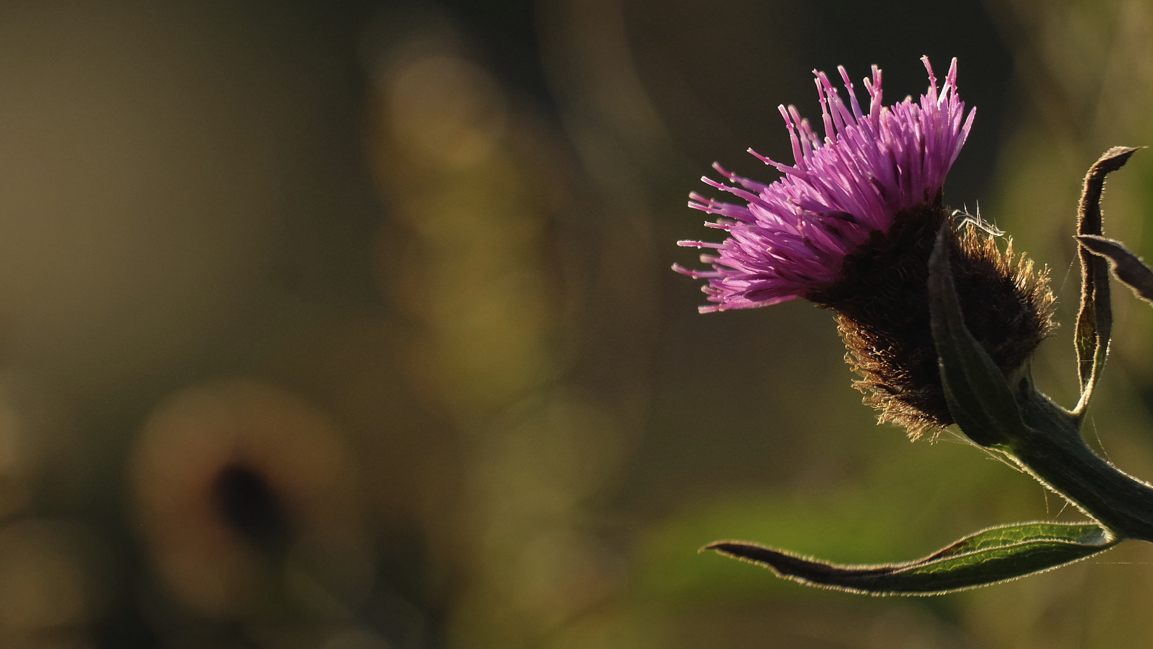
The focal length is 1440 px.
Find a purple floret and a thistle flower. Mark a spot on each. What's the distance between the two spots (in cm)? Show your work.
Purple floret: pixel (827, 192), depth: about 13.0 cm
Thistle flower: pixel (872, 243), depth: about 13.0 cm
Gap across the image: about 0.6 cm
Depth gap = 13.0 - 13.0 = 0.0 cm
Distance = sqrt(gap across the image^2 + depth gap^2) = sqrt(0.6^2 + 0.0^2) = 0.6 cm
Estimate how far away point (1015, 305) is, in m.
0.125
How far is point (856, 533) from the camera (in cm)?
16.5
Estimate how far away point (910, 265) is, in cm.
12.9
